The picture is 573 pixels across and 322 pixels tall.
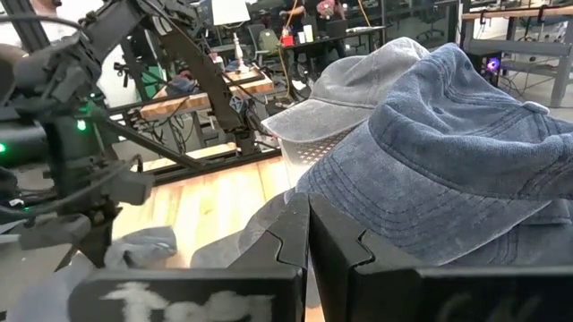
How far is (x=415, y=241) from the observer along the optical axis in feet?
0.603

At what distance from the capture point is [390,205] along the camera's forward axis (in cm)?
18.9

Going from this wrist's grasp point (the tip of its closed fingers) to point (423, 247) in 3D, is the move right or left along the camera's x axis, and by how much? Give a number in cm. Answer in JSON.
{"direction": "right", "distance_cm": 7.7}

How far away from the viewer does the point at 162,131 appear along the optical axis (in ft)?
6.439

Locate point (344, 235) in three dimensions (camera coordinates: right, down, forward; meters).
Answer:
(0.015, 0.019, 0.073)

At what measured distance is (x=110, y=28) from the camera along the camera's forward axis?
0.396 metres

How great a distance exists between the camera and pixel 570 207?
20.1cm

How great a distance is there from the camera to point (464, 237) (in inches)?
7.15

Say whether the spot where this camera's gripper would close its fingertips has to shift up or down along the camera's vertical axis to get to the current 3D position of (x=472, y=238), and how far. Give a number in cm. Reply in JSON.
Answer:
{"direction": "down", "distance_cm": 3.1}

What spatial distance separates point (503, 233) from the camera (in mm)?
181

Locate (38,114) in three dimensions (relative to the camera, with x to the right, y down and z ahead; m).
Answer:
(-0.272, -0.052, 0.317)

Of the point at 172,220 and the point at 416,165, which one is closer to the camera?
the point at 416,165

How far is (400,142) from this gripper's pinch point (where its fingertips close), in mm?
113

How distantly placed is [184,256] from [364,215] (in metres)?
0.401

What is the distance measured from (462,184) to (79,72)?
0.402m

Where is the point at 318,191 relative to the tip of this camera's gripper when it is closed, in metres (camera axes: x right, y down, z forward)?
(0.013, 0.004, 0.105)

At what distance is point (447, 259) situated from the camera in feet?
0.607

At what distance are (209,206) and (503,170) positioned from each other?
55.4 cm

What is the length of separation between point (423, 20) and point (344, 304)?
531.8cm

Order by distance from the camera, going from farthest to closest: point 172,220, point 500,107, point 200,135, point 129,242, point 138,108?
1. point 200,135
2. point 138,108
3. point 172,220
4. point 129,242
5. point 500,107

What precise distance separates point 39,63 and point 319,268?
1.300 ft

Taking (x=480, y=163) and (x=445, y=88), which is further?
(x=445, y=88)

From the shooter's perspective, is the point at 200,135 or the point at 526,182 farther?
the point at 200,135

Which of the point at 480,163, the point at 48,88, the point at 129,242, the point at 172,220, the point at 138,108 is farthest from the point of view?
the point at 138,108

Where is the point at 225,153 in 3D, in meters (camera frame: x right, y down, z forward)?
(-0.173, -0.021, 0.833)

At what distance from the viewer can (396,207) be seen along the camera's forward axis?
0.615ft

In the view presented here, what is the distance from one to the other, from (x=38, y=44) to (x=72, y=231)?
50.3 cm
